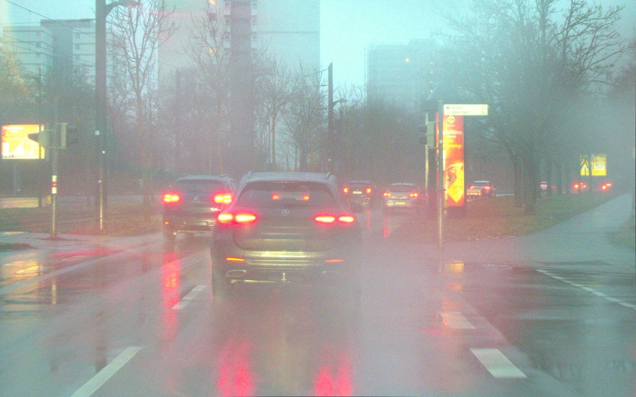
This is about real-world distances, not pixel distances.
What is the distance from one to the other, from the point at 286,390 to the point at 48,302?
618 inches

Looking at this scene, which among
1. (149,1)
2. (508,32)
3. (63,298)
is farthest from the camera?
(149,1)

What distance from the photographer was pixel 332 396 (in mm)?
12914

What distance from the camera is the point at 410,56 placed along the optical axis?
26.1m

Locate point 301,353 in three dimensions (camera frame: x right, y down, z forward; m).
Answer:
(-0.16, 1.80, 12.93)

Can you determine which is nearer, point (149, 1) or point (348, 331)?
point (348, 331)

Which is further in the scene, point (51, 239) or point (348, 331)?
point (51, 239)

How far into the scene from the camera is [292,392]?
12949mm

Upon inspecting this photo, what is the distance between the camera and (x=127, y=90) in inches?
1215

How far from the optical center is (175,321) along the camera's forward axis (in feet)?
42.5

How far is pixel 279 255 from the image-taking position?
13080mm

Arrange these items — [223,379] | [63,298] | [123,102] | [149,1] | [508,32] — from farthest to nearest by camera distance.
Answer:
[149,1] > [123,102] > [63,298] > [508,32] > [223,379]

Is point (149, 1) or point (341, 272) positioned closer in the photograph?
point (341, 272)

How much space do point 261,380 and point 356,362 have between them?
1.10 meters

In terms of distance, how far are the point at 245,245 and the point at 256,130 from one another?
133cm

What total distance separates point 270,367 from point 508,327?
45.9 ft

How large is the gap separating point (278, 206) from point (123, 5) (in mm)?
19047

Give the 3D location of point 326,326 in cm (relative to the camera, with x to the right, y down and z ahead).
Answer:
(12, 150, 1300)

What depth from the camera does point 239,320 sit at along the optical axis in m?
13.0

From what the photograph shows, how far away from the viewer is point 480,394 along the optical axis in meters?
26.1

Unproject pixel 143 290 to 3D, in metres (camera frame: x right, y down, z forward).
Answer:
(-1.94, 1.08, 12.81)

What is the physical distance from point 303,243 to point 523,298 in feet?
45.4

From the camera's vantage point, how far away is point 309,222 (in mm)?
13037
